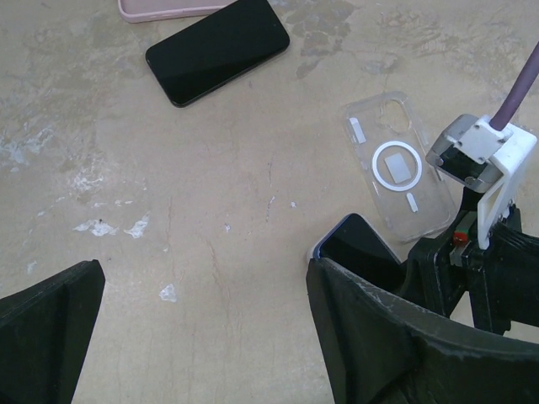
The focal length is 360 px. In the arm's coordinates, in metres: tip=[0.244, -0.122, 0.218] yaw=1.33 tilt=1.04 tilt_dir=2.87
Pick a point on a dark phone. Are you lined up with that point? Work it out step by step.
Dark phone: pixel (352, 246)
Spot straight below the gripper: (204, 275)
Gap right in the picture ≈ 0.142 m
Gap up in the picture ≈ 0.028 m
Picture right, in the arm's axes = (cos(yaw), sin(yaw)) = (cos(1.33), sin(1.33)) = (0.238, 0.971)
Picture up, in the arm's axes = (-sin(yaw), cos(yaw)) = (-0.971, 0.238)
Move = gap right × picture right + gap up × picture up = 0.142 × (0.238, 0.971) + 0.028 × (-0.971, 0.238) = (0.007, 0.145) m
Goal = tip + move = (0.244, -0.122) + (0.007, 0.145) = (0.251, 0.023) m
Length of the move = √(0.007² + 0.145²) = 0.145 m
Lined up (within 0.02 m)? 0.145 ≥ 0.02, so no
